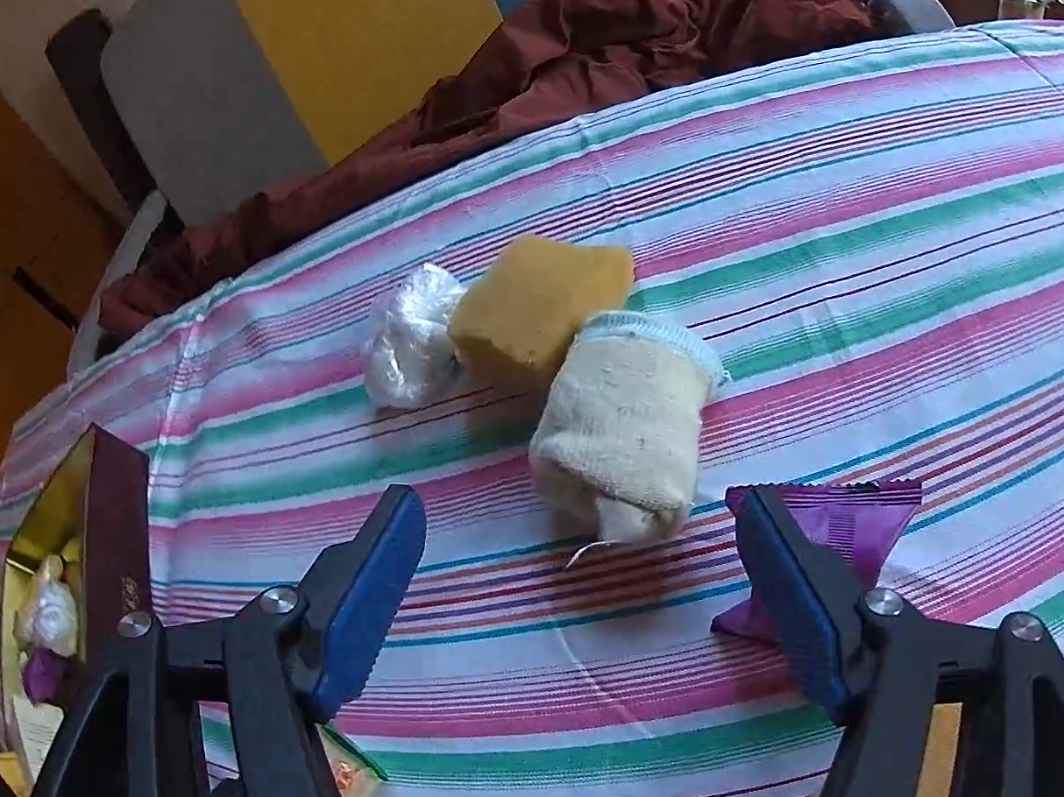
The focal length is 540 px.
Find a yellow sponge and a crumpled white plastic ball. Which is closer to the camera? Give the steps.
Yellow sponge: at (539, 313), depth ≈ 20.0 cm
Crumpled white plastic ball: at (407, 335), depth ≈ 23.5 cm
Compare the depths: 20.0 < 23.5
Answer: yellow sponge
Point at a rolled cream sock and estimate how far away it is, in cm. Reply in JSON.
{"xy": [627, 427], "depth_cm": 16.8}
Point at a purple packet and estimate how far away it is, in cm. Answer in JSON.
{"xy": [854, 524], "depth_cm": 12.8}
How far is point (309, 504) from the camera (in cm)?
23.8
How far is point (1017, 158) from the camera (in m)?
0.215
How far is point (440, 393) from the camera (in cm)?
25.0
